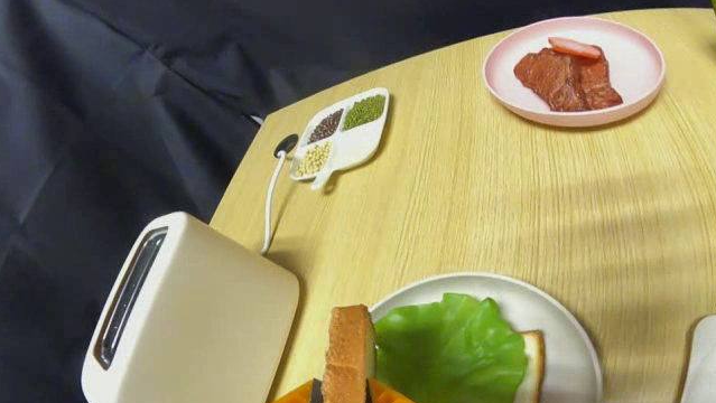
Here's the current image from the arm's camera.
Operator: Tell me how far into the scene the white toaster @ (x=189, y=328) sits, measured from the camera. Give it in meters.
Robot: About 0.25 m from the camera.
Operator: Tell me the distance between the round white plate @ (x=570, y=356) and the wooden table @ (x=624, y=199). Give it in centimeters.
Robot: They're about 14 cm apart.
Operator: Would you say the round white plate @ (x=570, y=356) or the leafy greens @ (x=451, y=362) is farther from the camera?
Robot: I think the leafy greens.
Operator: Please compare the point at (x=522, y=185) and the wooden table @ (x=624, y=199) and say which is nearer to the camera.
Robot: That's the wooden table @ (x=624, y=199).
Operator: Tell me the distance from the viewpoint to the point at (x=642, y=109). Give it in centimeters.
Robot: It's roughly 25 cm from the lens.
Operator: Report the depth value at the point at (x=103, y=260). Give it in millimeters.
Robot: It's 756 mm away.
